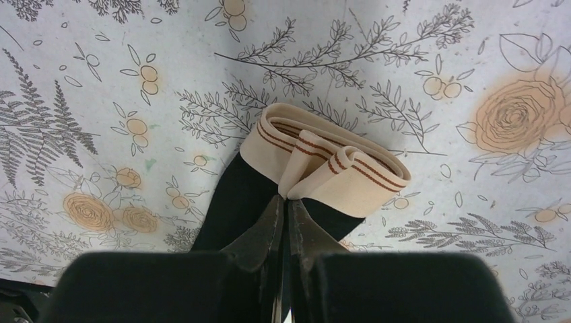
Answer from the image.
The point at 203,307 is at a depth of 31mm.
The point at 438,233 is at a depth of 198mm.
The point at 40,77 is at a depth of 166mm.
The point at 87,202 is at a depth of 217mm.
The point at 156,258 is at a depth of 35mm.
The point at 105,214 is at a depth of 222mm.
